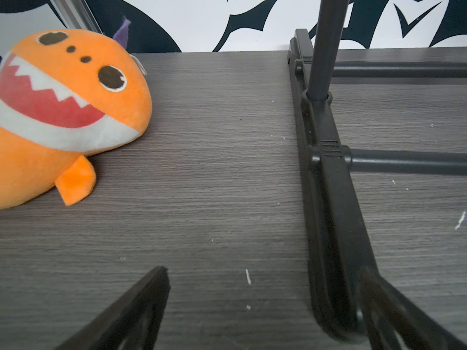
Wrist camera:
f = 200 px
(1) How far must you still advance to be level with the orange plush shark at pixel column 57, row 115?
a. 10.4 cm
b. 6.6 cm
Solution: a
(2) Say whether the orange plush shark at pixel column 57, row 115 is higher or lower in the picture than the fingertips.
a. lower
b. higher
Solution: b
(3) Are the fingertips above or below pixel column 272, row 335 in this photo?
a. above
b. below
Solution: a
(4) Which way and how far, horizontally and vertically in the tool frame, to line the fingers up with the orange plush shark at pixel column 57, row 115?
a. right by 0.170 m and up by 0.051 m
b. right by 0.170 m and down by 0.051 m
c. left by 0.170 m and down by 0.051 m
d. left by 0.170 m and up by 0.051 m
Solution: d
